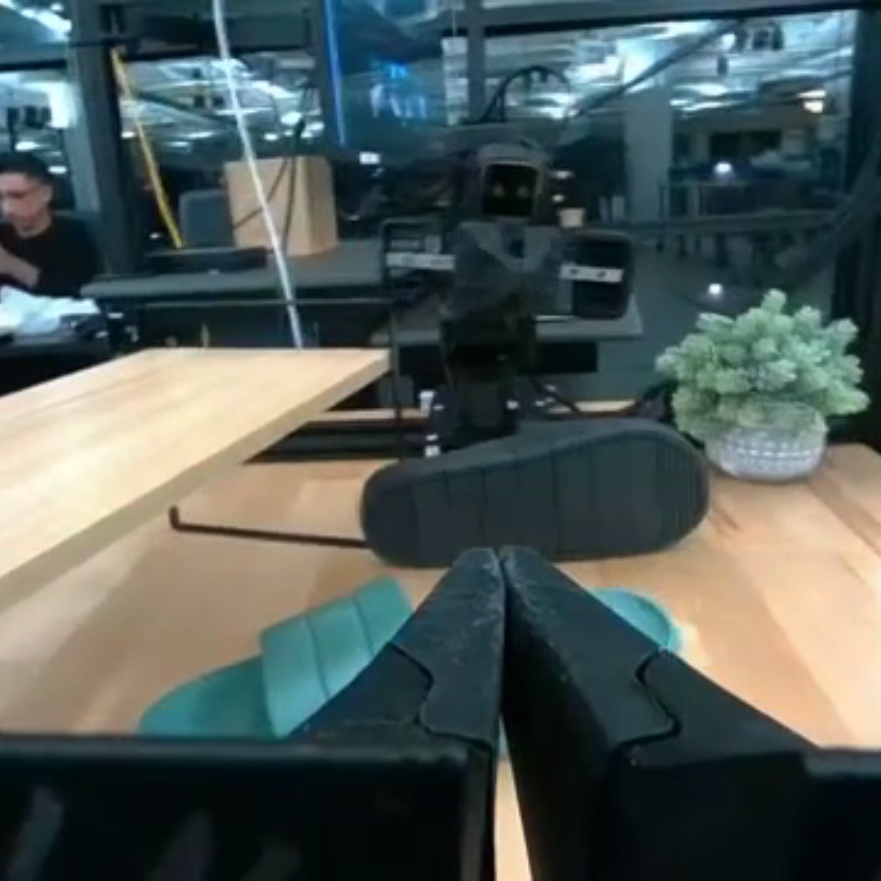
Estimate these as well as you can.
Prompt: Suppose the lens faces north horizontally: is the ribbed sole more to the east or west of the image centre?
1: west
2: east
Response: 2

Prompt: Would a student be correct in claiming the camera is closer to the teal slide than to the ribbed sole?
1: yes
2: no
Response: 1

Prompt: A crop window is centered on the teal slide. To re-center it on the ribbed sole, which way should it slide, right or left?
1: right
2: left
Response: 1

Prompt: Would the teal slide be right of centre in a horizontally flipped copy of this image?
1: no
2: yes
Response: 2

